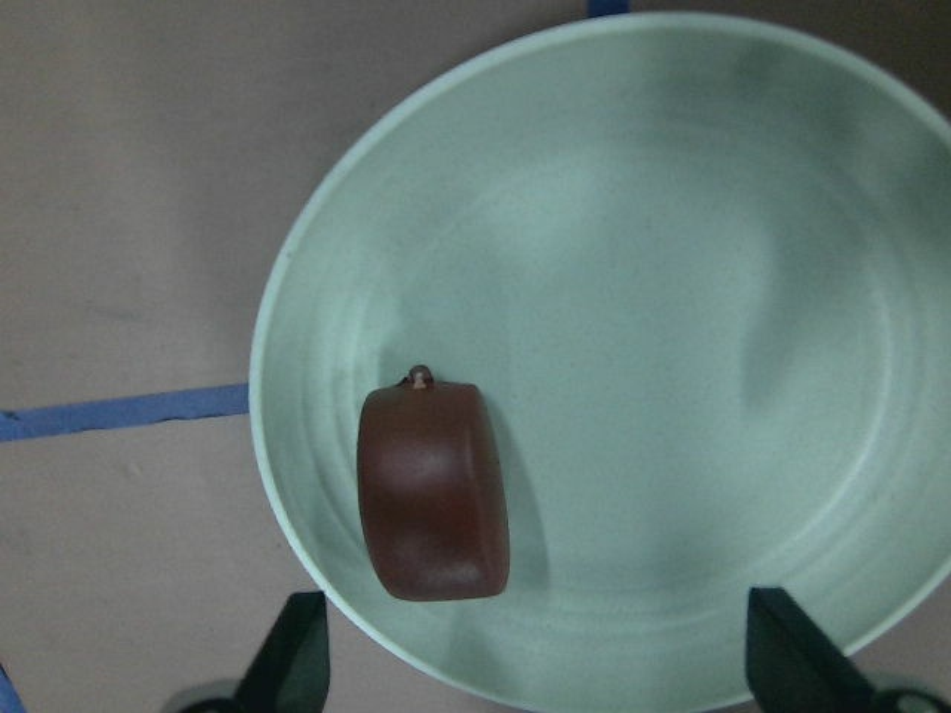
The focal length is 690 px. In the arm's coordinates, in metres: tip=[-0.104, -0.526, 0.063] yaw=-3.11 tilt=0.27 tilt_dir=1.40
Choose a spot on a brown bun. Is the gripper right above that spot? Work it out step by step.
Brown bun: pixel (434, 492)
Where the gripper would land: (529, 485)
Offset right in the picture: about -0.024 m
Offset up in the picture: about 0.021 m
Picture right, in the arm's axes = (cos(yaw), sin(yaw)) = (cos(-3.11), sin(-3.11)) = (-1.000, -0.032)
Picture up, in the arm's axes = (-sin(yaw), cos(yaw)) = (0.032, -1.000)
Move = offset right * picture right + offset up * picture up = -0.024 * (-1.000, -0.032) + 0.021 * (0.032, -1.000) = (0.025, -0.020) m
Goal = tip + move = (-0.104, -0.526) + (0.025, -0.020) = (-0.079, -0.546) m
Distance to move = sqrt(0.025^2 + (-0.020)^2) = 0.032 m
Lined up (within 0.02 m)? 0.032 >= 0.02, so no
